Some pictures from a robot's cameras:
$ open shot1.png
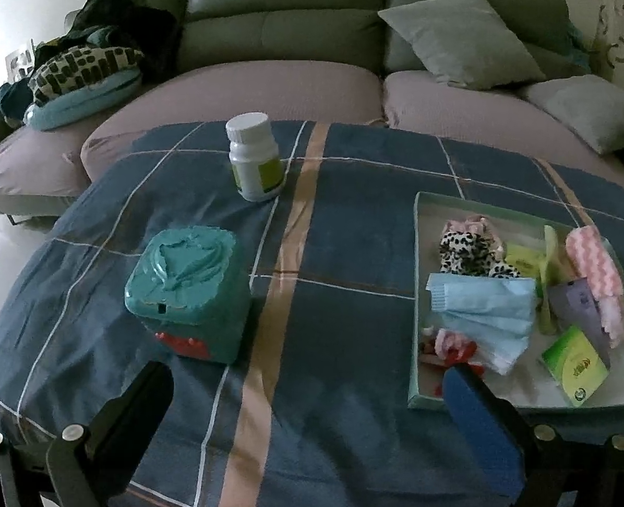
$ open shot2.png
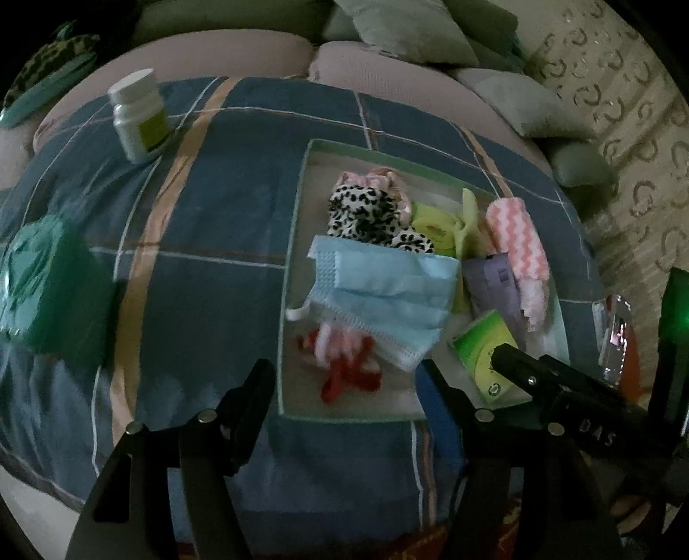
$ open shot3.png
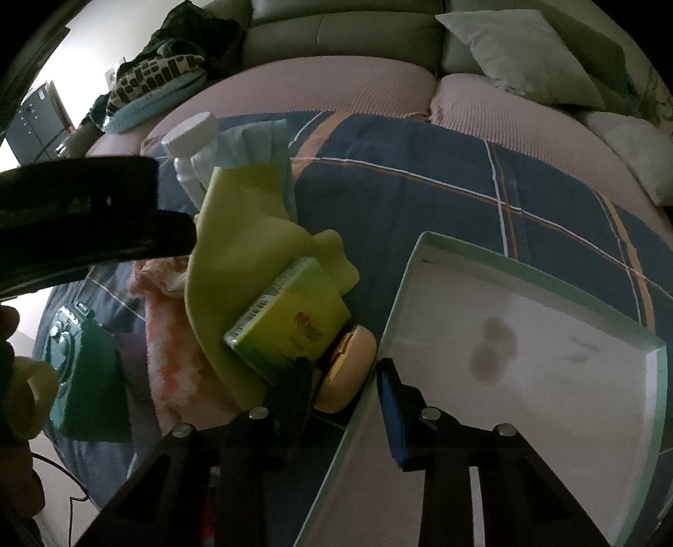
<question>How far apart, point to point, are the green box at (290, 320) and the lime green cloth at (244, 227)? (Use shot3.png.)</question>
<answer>6.2 centimeters.</answer>
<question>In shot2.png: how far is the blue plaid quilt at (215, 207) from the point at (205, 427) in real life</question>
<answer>18.9 centimeters.</answer>
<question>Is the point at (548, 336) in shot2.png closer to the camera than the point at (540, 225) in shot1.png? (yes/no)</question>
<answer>Yes.</answer>
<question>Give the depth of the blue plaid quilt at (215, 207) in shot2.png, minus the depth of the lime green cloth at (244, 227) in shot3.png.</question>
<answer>5.9 centimeters.</answer>
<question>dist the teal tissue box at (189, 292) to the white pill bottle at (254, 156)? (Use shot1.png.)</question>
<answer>20.7 centimeters.</answer>
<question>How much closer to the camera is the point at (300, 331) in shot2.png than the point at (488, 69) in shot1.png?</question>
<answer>55.6 centimeters.</answer>
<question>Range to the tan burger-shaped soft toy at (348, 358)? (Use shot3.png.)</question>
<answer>12.1 centimeters.</answer>
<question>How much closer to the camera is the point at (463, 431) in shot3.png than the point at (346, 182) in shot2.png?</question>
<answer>14.5 centimeters.</answer>
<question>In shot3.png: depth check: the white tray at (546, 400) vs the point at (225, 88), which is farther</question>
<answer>The point at (225, 88).</answer>
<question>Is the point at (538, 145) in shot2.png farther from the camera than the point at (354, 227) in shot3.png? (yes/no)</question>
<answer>Yes.</answer>
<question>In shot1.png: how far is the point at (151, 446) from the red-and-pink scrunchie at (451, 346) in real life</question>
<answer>24.1 centimeters.</answer>
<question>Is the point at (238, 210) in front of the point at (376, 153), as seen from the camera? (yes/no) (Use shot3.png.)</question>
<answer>Yes.</answer>
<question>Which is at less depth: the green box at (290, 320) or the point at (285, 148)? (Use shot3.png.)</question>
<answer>The green box at (290, 320).</answer>
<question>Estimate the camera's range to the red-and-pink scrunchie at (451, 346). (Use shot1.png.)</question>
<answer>21.6 centimeters.</answer>
